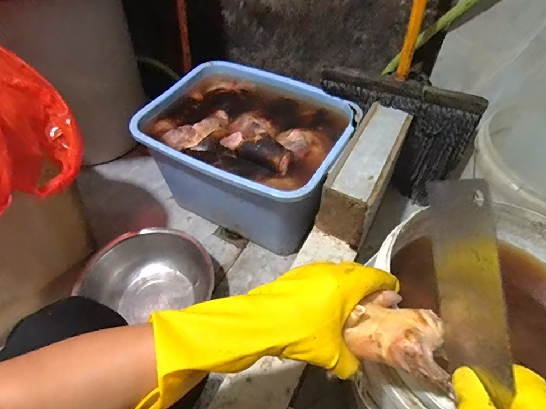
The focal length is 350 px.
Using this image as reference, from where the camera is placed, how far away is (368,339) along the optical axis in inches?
12.18

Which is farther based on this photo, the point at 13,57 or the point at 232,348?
the point at 13,57

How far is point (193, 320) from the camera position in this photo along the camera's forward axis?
302mm

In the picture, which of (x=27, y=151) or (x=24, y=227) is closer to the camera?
(x=27, y=151)

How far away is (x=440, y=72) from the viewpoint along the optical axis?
86.4 centimetres

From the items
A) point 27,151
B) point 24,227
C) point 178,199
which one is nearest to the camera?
point 27,151

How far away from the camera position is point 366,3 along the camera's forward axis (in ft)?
2.899

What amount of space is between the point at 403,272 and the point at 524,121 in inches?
23.35

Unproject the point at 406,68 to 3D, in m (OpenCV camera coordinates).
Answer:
(0.304, -0.310, 0.787)

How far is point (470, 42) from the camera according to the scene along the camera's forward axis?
802 mm

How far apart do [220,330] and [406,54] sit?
72.9 cm

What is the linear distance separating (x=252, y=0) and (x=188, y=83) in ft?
1.077

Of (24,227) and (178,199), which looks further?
(178,199)

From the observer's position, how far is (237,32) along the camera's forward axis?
108.9 centimetres

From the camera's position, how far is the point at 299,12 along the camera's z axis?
986 mm

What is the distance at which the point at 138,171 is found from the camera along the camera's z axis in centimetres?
116.5

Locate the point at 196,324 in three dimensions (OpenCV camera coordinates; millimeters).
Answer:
(-66, 104, 300)

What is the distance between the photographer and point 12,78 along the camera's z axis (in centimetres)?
61.2

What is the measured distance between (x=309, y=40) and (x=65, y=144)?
71.1 cm

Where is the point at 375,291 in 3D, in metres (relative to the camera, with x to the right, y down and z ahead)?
(0.099, 0.084, 0.334)

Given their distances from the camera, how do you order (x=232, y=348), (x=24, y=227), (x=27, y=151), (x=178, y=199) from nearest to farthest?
1. (x=232, y=348)
2. (x=27, y=151)
3. (x=24, y=227)
4. (x=178, y=199)

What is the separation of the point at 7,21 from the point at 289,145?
745mm
